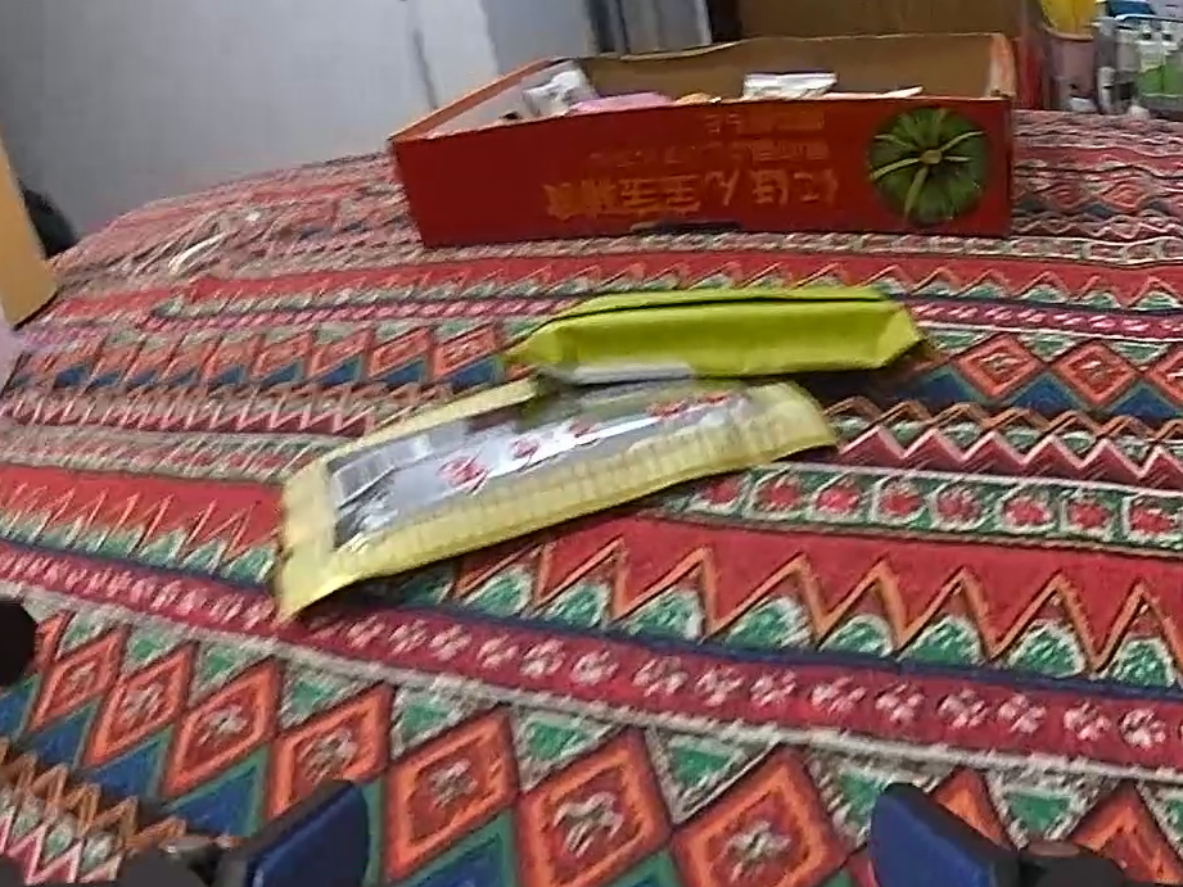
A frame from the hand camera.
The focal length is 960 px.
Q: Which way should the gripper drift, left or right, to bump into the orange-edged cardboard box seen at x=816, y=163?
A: Right.
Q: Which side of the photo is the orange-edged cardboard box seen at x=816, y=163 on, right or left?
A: Right.
